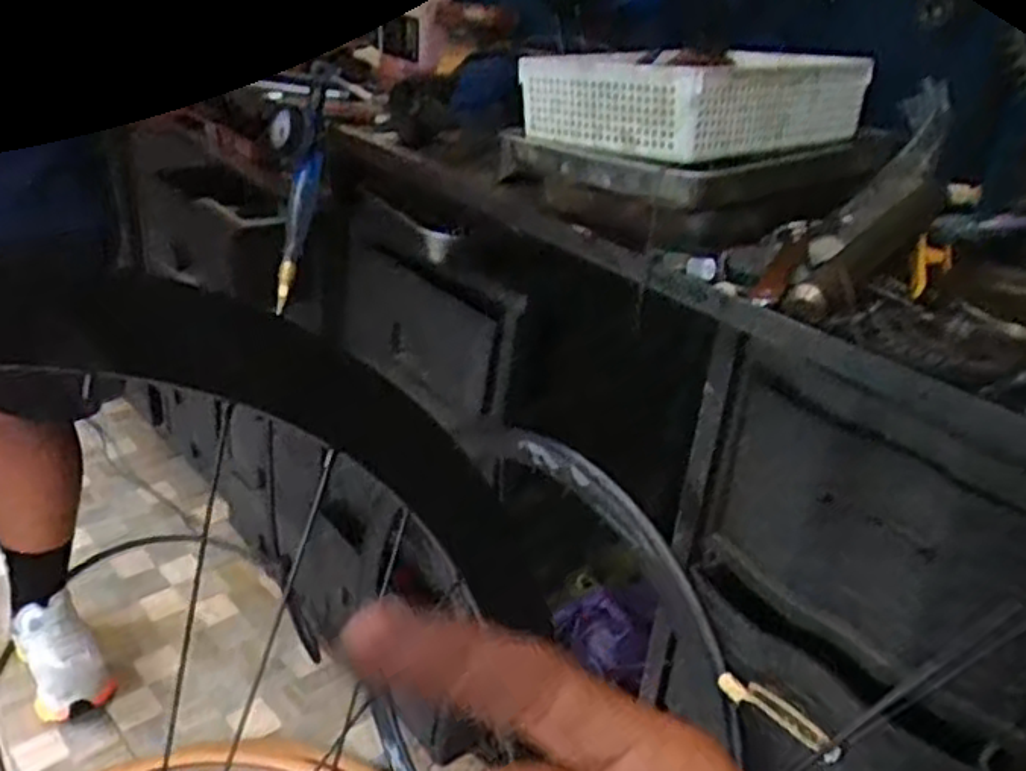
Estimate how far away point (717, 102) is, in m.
0.966
